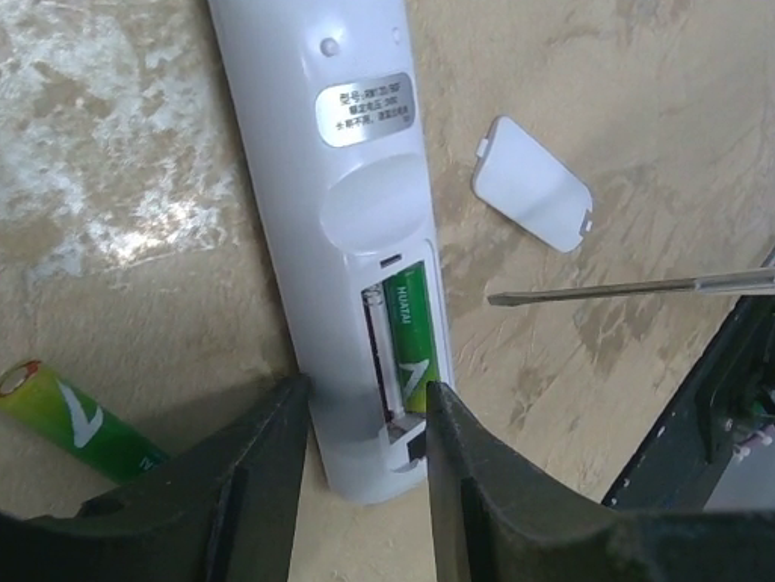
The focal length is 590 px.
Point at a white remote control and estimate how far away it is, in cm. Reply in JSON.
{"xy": [313, 126], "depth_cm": 11.6}
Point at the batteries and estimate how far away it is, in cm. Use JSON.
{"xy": [411, 325], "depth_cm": 15.0}
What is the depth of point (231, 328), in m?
0.138
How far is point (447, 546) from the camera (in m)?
0.091
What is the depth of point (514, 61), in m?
0.187
